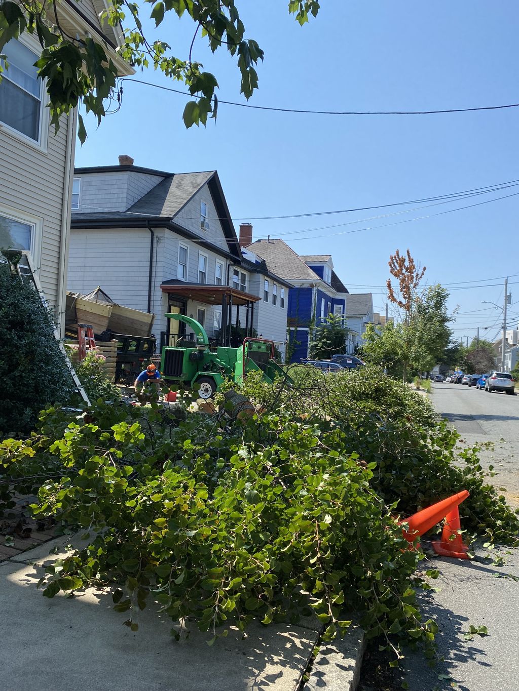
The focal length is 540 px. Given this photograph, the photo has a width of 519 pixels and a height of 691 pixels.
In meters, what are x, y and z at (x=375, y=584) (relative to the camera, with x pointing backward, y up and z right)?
(-2.85, -1.27, 0.62)

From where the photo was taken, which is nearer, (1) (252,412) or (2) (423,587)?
(2) (423,587)

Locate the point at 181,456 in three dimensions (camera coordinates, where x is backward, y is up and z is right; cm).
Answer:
(-485, -101, -71)

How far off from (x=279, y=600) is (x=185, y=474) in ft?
2.75

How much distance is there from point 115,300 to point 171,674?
1850cm

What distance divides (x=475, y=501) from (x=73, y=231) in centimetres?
1870

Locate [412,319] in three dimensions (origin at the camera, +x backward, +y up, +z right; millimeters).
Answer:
(-21172, 1021, 6057)

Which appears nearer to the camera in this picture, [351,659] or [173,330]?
[351,659]

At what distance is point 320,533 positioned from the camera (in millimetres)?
2836

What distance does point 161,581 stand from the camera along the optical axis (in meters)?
2.62

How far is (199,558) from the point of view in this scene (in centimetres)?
266

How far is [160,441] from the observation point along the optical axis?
4.05m

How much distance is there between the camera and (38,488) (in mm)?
3443

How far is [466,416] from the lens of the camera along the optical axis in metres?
17.0

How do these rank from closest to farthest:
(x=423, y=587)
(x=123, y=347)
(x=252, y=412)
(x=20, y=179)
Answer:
1. (x=423, y=587)
2. (x=252, y=412)
3. (x=20, y=179)
4. (x=123, y=347)

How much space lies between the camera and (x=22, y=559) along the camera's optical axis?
3.32 m

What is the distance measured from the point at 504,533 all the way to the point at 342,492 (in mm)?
2808

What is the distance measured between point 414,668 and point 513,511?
11.5 feet

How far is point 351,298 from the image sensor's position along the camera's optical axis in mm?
68062

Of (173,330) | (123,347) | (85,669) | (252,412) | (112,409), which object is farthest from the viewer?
(173,330)

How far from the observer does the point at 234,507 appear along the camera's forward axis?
2.92 m

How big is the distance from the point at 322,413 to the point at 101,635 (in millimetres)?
3904

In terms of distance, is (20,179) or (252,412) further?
(20,179)
